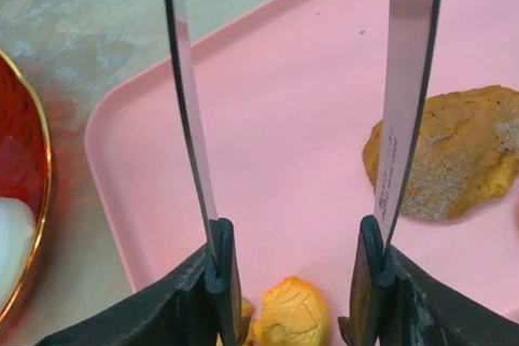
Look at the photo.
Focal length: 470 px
Q: Which side of the gripper, left or right, faces toward the brown pastry @ (492,126) in the camera image?
A: Right.
Q: Would moving the gripper leftward in the image take it from the fish-shaped pastry @ (292,328) toward the brown pastry @ (492,126)?
A: No.
Q: Counting pixel rows from the top of the image, which of the fish-shaped pastry @ (292,328) or the brown pastry @ (492,126) has the lower row index?
A: The brown pastry.
